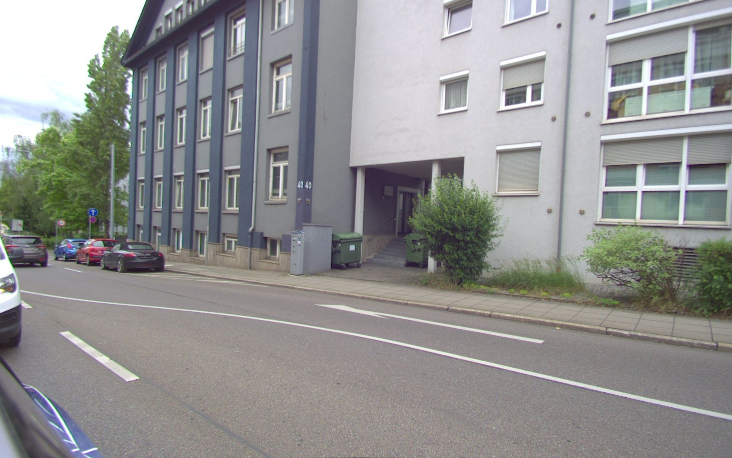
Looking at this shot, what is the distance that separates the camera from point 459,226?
10141 millimetres

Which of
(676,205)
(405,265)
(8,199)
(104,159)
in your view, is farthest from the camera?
(8,199)

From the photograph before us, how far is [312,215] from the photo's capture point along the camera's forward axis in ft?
50.9

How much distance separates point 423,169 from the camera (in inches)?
702

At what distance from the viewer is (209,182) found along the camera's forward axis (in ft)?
65.6

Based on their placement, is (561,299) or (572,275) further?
(572,275)

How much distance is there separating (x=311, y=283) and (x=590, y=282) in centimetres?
839

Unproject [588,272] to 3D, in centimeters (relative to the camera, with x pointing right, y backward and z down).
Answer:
(647, -1081, 123)

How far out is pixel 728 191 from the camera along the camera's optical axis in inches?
359

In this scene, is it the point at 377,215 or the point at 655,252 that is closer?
the point at 655,252

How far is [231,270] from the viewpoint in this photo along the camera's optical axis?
17699 mm

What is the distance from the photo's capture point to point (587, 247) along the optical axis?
1085 cm

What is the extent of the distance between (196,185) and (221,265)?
5.27 metres

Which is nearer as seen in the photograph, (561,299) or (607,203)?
(561,299)

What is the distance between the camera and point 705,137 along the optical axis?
935cm

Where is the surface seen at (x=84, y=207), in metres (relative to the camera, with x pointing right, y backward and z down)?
(-25.29, -34.93, -1.77)

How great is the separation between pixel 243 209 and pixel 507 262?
38.7ft

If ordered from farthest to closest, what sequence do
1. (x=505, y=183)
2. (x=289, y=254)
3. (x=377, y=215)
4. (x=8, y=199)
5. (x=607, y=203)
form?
1. (x=8, y=199)
2. (x=377, y=215)
3. (x=289, y=254)
4. (x=505, y=183)
5. (x=607, y=203)

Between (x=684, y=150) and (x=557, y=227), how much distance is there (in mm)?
3457

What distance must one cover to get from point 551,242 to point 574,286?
2097 mm

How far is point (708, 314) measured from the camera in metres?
7.20

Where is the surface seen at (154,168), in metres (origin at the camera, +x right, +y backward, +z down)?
(-13.59, -25.14, -3.83)

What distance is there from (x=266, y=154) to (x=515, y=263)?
441 inches
